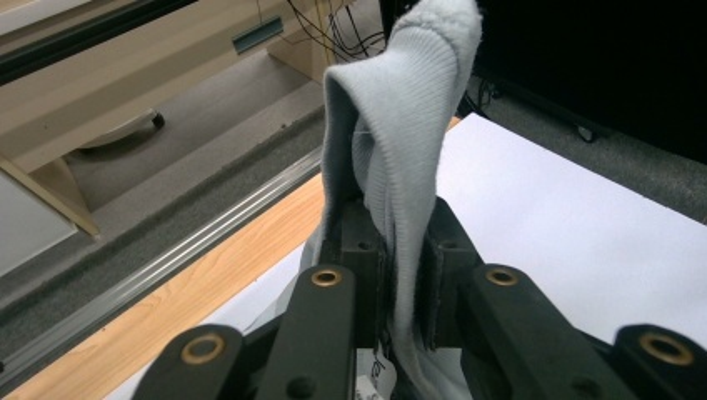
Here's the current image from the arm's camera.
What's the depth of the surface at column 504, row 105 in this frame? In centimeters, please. Around 149.6 centimeters.
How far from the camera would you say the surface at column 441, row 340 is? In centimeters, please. The depth is 8.3 centimeters.
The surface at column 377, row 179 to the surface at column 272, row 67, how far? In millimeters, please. approx 1946 millimeters
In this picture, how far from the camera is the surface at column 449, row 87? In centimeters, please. Estimated at 8.1 centimeters.
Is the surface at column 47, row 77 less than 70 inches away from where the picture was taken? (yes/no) Yes.
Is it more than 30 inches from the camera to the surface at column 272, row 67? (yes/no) Yes.
